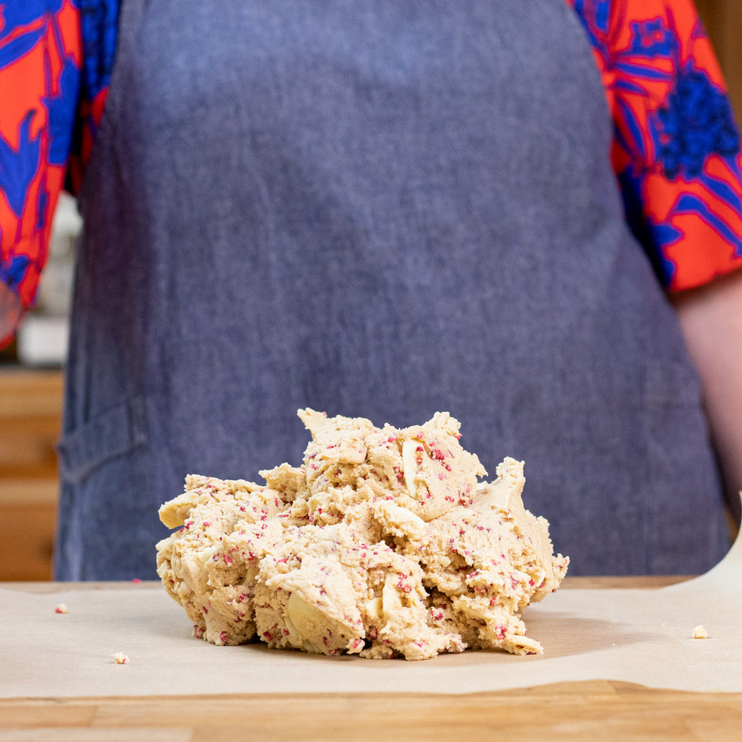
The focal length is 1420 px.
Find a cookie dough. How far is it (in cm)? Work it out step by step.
Position in the image: (362, 548)
Edges: (157, 551), (567, 557)
Size in pixels = sqrt((567 - 157)**2 + (557 - 551)**2) = 410 px
True size ~ 22.0 cm
Distance from the camera = focal length * true size / size in pixels = 1420 * 22.0 / 410 = 76.2 cm
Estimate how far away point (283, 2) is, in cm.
103.4
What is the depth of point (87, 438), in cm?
106.5
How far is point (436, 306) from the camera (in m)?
1.038
